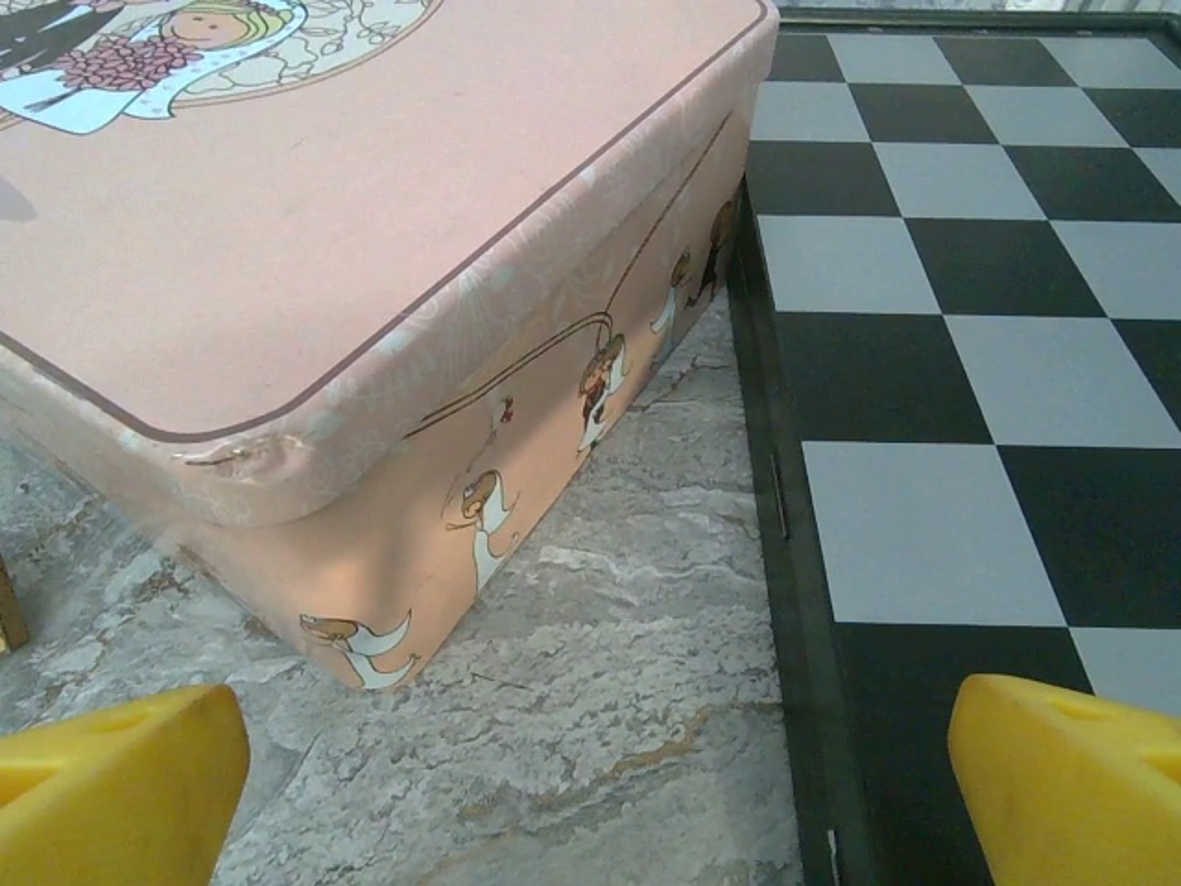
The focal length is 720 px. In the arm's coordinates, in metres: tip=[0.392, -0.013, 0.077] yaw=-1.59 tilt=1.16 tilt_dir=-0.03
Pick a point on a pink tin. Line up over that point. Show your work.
Pink tin: pixel (333, 222)
Going straight down, the gripper lands at: (600, 832)
Offset right in the picture ≈ -0.043 m
Offset up in the picture ≈ 0.071 m
Picture right, in the arm's axes = (cos(yaw), sin(yaw)) = (cos(-1.59), sin(-1.59)) = (-0.019, -1.000)
Picture up, in the arm's axes = (-sin(yaw), cos(yaw)) = (1.000, -0.019)
Move = offset right * picture right + offset up * picture up = -0.043 * (-0.019, -1.000) + 0.071 * (1.000, -0.019) = (0.072, 0.042) m
New position = tip + move = (0.392, -0.013) + (0.072, 0.042) = (0.464, 0.029) m
Length of the move = sqrt(0.072^2 + 0.042^2) = 0.083 m
Lined up already (within 0.02 m)? 0.083 >= 0.02, so no
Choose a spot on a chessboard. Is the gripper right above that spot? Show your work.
Chessboard: pixel (958, 279)
Going straight down, the gripper lands at: (600, 832)
Offset right in the picture ≈ 0.092 m
Offset up in the picture ≈ 0.114 m
Picture right, in the arm's axes = (cos(yaw), sin(yaw)) = (cos(-1.59), sin(-1.59)) = (-0.019, -1.000)
Picture up, in the arm's axes = (-sin(yaw), cos(yaw)) = (1.000, -0.019)
Move = offset right * picture right + offset up * picture up = 0.092 * (-0.019, -1.000) + 0.114 * (1.000, -0.019) = (0.112, -0.094) m
New position = tip + move = (0.392, -0.013) + (0.112, -0.094) = (0.504, -0.107) m
Length of the move = sqrt(0.112^2 + (-0.094)^2) = 0.146 m
Lined up (within 0.02 m)? 0.146 >= 0.02, so no
